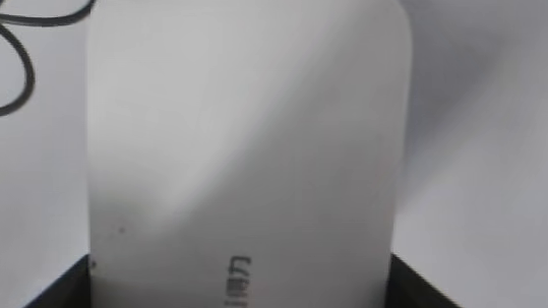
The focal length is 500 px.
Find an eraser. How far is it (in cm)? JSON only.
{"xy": [247, 158], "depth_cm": 9.7}
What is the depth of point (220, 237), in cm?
10.1
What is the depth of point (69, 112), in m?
0.20
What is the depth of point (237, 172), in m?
0.10
